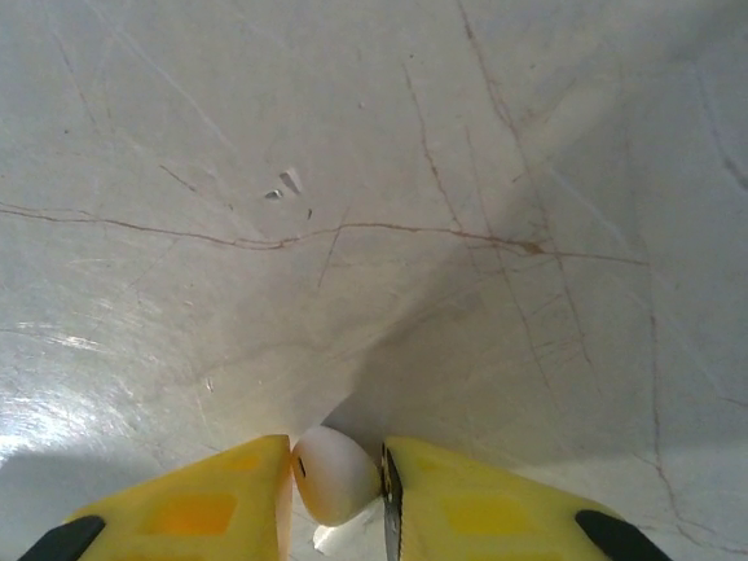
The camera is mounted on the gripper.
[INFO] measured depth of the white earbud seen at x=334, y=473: 9 cm
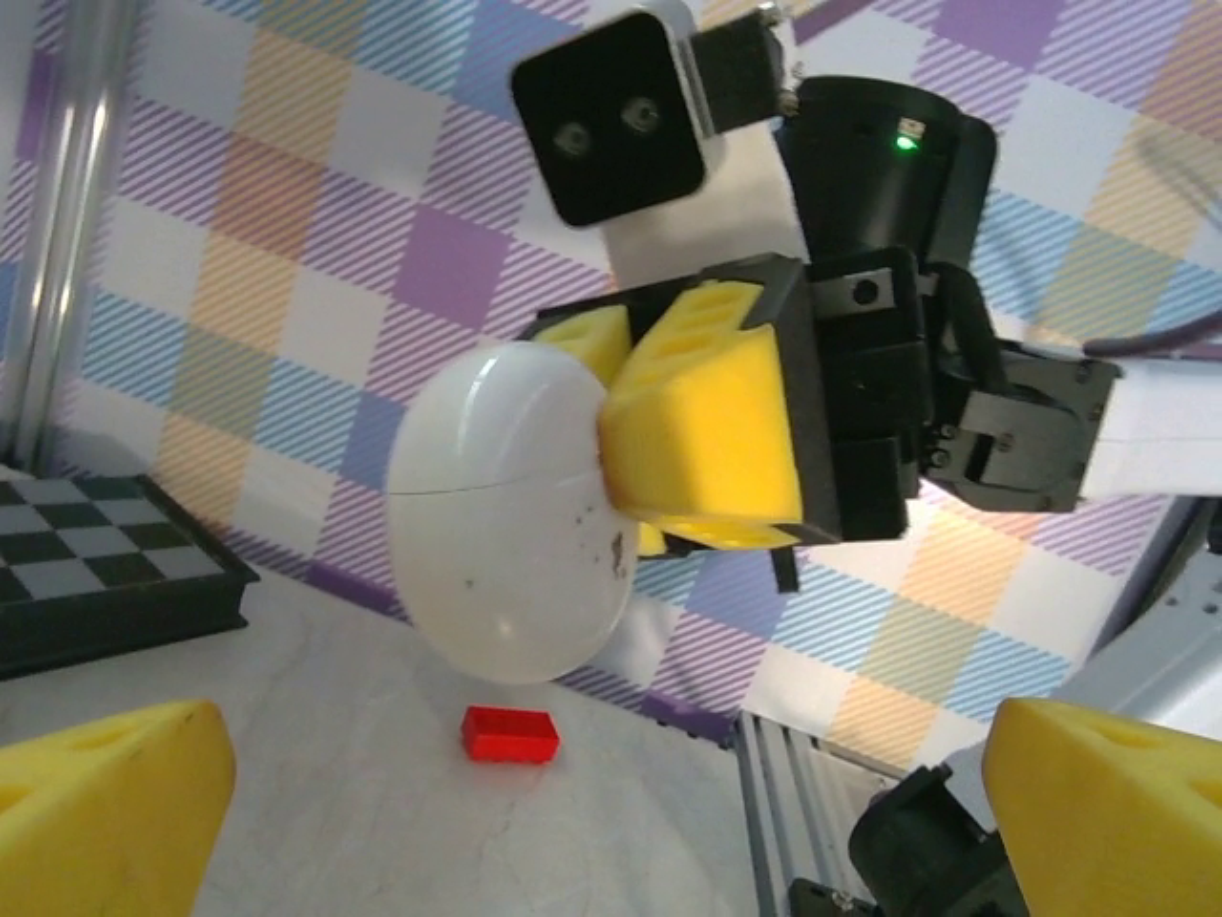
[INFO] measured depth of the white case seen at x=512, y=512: 9 cm
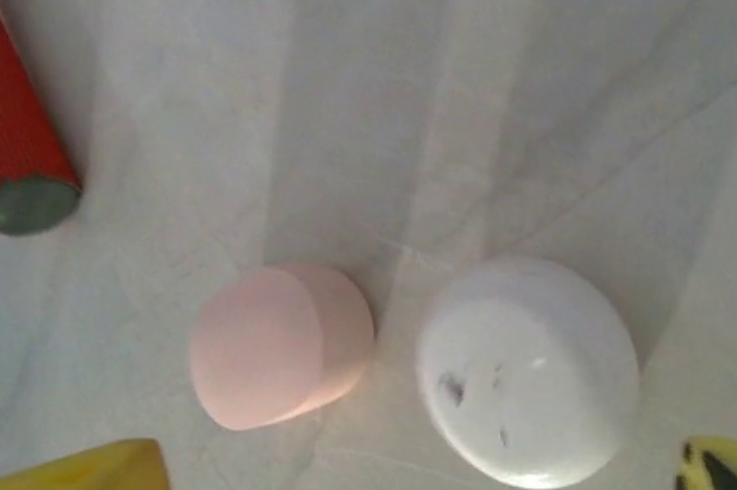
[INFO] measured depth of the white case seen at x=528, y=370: 13 cm
